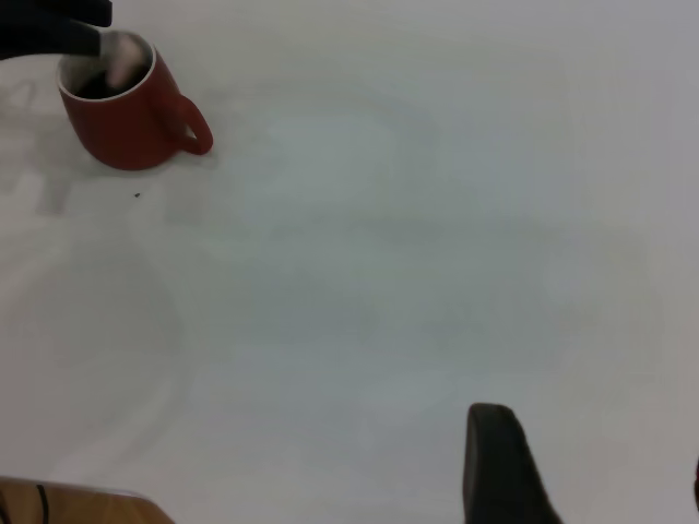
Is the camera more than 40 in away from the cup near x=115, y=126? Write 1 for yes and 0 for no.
0
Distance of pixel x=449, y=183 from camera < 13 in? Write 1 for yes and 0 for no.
0
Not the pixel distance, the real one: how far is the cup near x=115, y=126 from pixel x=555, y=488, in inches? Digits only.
14.9
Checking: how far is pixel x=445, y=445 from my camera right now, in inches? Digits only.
16.5
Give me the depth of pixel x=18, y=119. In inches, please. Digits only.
21.7
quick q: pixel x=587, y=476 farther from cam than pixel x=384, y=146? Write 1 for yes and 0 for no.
0
